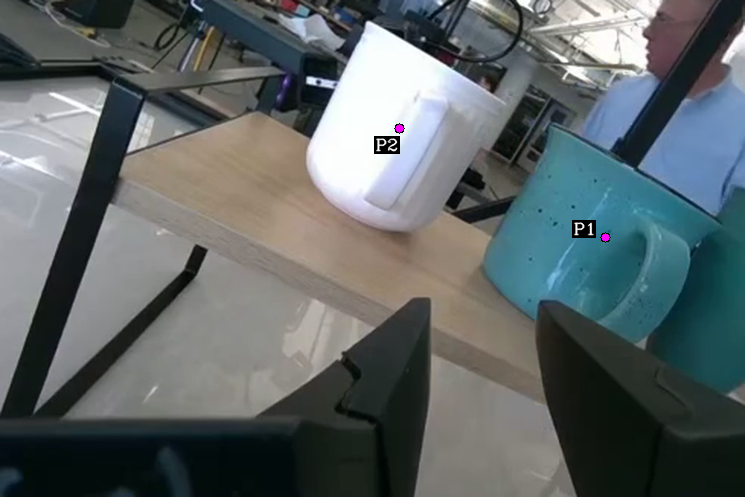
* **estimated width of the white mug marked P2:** 81 mm.
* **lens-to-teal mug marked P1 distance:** 249 mm.
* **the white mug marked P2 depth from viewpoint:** 232 mm.
